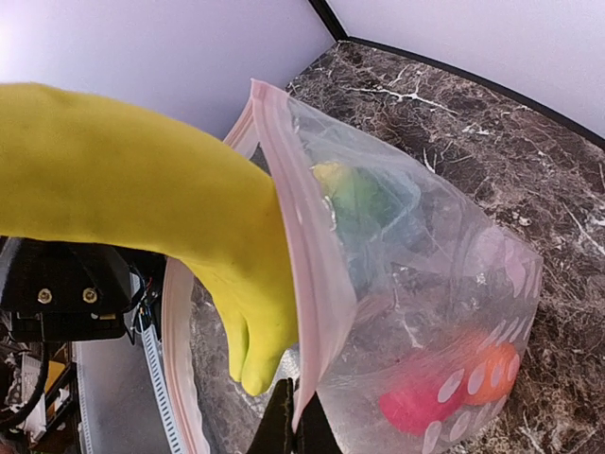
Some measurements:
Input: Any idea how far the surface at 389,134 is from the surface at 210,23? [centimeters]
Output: 50.7 centimeters.
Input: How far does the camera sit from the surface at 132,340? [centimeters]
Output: 66.0 centimeters.
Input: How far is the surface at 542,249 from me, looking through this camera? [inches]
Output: 12.0 inches.
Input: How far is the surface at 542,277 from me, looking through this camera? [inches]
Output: 11.5 inches.
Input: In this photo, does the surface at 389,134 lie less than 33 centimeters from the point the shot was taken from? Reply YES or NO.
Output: NO.
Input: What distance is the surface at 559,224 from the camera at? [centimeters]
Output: 30.2 centimeters.
